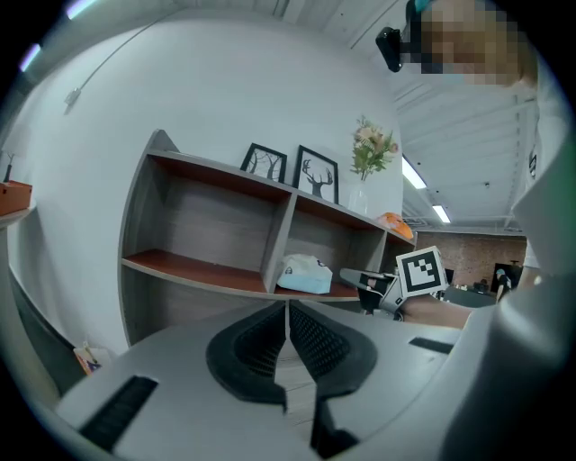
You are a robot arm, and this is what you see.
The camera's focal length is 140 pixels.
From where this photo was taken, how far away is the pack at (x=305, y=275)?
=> approximately 310 mm
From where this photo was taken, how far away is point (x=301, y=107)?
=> approximately 412 mm
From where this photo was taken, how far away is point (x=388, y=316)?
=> approximately 170 mm
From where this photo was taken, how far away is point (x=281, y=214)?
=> approximately 300 mm
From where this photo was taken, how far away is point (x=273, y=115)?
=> approximately 379 mm
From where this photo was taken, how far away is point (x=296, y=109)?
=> approximately 406 mm
